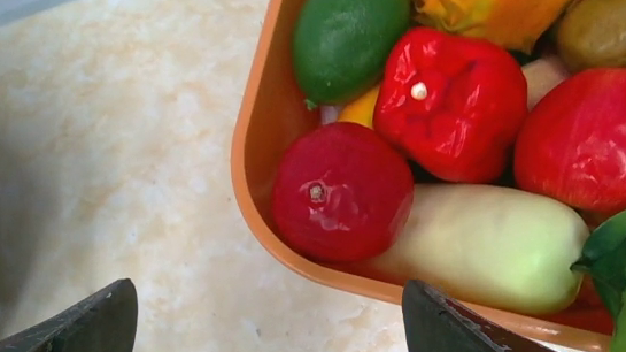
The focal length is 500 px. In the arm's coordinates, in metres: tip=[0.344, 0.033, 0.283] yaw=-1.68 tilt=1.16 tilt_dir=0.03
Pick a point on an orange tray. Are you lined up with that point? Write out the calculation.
Orange tray: pixel (277, 117)
Spot straight below the gripper: (376, 330)
Offset right in the image ≈ -0.036 m
Offset up in the image ≈ 0.118 m
Image right, in the arm's axes = (cos(yaw), sin(yaw)) = (cos(-1.68), sin(-1.68)) = (-0.109, -0.994)
Image up, in the arm's axes = (-sin(yaw), cos(yaw)) = (0.994, -0.109)
Move = offset right × image right + offset up × image up = -0.036 × (-0.109, -0.994) + 0.118 × (0.994, -0.109) = (0.121, 0.023) m
Goal = tip + move = (0.344, 0.033) + (0.121, 0.023) = (0.465, 0.056) m
Distance to move = √(0.121² + 0.023²) = 0.123 m
Lined up (within 0.02 m)? 0.123 ≥ 0.02, so no
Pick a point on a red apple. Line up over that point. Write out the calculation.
Red apple: pixel (609, 143)
Spot straight below the gripper: (376, 330)
Offset right in the image ≈ 0.127 m
Offset up in the image ≈ 0.072 m
Image right, in the arm's axes = (cos(yaw), sin(yaw)) = (cos(-1.68), sin(-1.68)) = (-0.109, -0.994)
Image up, in the arm's axes = (-sin(yaw), cos(yaw)) = (0.994, -0.109)
Move = offset right × image right + offset up × image up = 0.127 × (-0.109, -0.994) + 0.072 × (0.994, -0.109) = (0.058, -0.134) m
Goal = tip + move = (0.344, 0.033) + (0.058, -0.134) = (0.402, -0.101) m
Distance to move = √(0.058² + (-0.134)²) = 0.146 m
Lined up before moving (within 0.02 m)? 0.146 ≥ 0.02, so no
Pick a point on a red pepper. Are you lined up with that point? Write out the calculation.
Red pepper: pixel (449, 112)
Spot straight below the gripper: (376, 330)
Offset right in the image ≈ 0.061 m
Offset up in the image ≈ 0.095 m
Image right, in the arm's axes = (cos(yaw), sin(yaw)) = (cos(-1.68), sin(-1.68)) = (-0.109, -0.994)
Image up, in the arm's axes = (-sin(yaw), cos(yaw)) = (0.994, -0.109)
Move = offset right × image right + offset up × image up = 0.061 × (-0.109, -0.994) + 0.095 × (0.994, -0.109) = (0.088, -0.071) m
Goal = tip + move = (0.344, 0.033) + (0.088, -0.071) = (0.432, -0.038) m
Distance to move = √(0.088² + (-0.071)²) = 0.113 m
Lined up (within 0.02 m)? 0.113 ≥ 0.02, so no
